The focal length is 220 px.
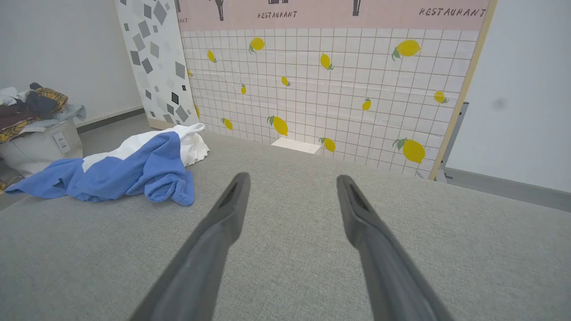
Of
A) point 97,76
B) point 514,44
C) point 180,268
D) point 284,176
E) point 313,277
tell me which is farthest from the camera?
point 97,76

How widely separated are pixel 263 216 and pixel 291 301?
11.6cm

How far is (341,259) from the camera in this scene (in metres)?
0.247

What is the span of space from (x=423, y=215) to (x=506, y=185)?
3.125ft

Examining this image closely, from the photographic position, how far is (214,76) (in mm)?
1133

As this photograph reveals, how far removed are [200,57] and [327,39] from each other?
669 millimetres

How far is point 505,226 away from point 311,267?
0.916ft

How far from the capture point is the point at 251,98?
1.087m

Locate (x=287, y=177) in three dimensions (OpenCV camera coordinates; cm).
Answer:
(0.3, 3.2, 39.1)

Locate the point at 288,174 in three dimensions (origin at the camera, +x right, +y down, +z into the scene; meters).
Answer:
(0.006, 0.028, 0.400)

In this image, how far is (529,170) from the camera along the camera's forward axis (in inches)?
33.04

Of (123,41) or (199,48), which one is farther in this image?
(123,41)

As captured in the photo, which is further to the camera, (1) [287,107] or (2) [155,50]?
(2) [155,50]

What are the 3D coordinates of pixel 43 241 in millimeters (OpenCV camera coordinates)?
(-336, 113, 286)

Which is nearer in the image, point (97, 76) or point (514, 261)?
point (514, 261)

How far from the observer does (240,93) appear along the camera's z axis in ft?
3.635

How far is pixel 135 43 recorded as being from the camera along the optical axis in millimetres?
1293

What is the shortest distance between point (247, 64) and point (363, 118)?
0.576m

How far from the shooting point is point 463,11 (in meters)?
0.612

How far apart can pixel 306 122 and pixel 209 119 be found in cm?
60.9

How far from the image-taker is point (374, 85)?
0.812 metres

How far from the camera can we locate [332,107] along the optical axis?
921 mm

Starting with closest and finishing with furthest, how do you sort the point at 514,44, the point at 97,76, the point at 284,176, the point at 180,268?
the point at 180,268, the point at 284,176, the point at 514,44, the point at 97,76
